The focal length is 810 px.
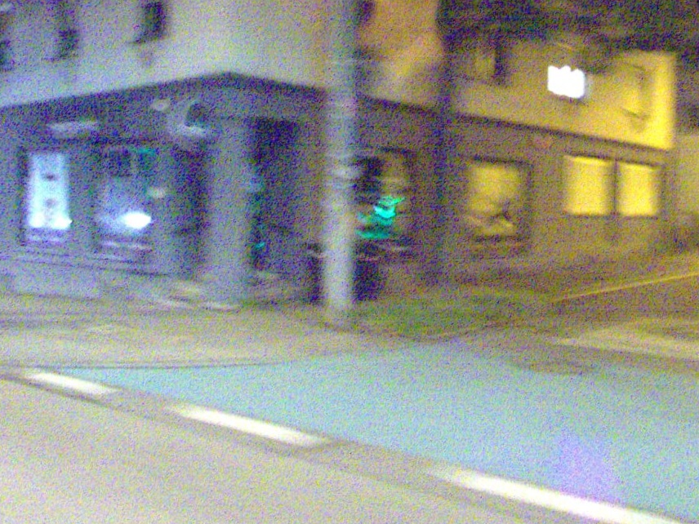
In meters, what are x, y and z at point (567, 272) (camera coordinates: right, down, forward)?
(5.44, 0.25, 20.08)

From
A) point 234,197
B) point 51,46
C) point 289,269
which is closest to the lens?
point 234,197

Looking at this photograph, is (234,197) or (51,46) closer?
(234,197)

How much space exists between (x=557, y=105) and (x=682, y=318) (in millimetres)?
9138

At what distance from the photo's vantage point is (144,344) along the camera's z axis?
10.8m

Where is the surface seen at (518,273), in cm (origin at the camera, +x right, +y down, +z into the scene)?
(410, 27, 1948)

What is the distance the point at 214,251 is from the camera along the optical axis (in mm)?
15034

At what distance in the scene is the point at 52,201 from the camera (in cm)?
1753

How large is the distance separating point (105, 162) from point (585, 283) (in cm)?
1043

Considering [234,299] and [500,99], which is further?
[500,99]

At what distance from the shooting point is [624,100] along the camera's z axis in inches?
911

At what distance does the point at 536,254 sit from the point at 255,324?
10001mm

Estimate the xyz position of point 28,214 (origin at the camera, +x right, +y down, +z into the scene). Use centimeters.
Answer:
(-702, -103, 1822)

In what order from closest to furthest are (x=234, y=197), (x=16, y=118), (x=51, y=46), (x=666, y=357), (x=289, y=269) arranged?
(x=666, y=357), (x=234, y=197), (x=289, y=269), (x=51, y=46), (x=16, y=118)

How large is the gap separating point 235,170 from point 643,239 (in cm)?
1566

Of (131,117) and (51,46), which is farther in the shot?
(51,46)

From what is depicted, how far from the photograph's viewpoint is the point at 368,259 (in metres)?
14.4

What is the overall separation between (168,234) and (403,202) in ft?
15.8

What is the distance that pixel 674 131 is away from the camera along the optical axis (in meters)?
25.4

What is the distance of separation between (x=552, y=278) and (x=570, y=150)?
13.2 feet

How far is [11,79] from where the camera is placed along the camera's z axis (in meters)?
18.4

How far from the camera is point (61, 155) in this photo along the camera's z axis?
1715 cm

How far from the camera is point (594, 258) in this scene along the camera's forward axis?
2232 centimetres
